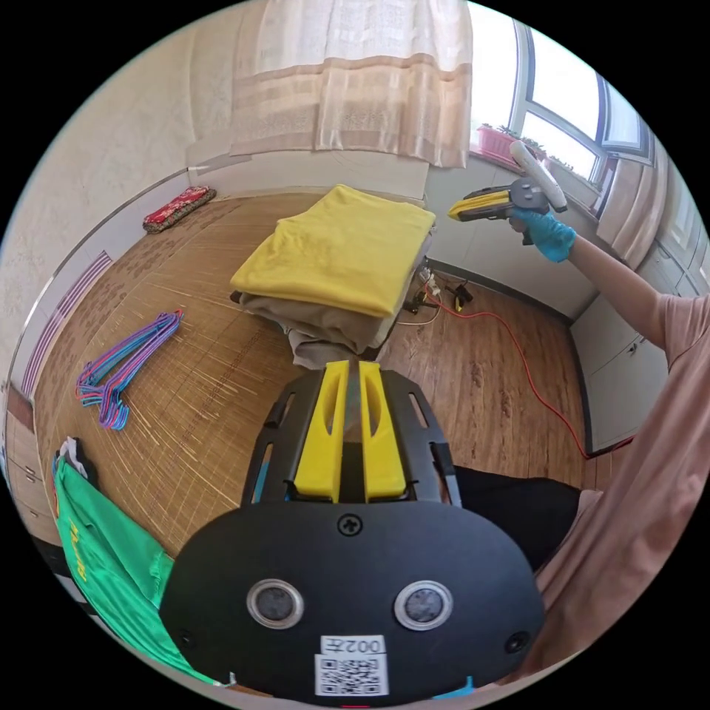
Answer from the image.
From the camera's point of view, is the surface at (384, 211) or the surface at (197, 265) farther away? -> the surface at (197, 265)
How distant is the surface at (282, 285) from the surface at (501, 263)? -> roughly 1599 millimeters
What's the camera depth reading for the surface at (203, 509)? -> roughly 219 millimeters
From where the camera stands, is the surface at (501, 263) or the surface at (282, 285) closer? -> the surface at (282, 285)
For the log: distance between the surface at (203, 509) and the surface at (392, 189)? -> roughly 1436 millimeters
The surface at (392, 189) or the surface at (461, 247): which one is farther away from the camera? -> the surface at (461, 247)
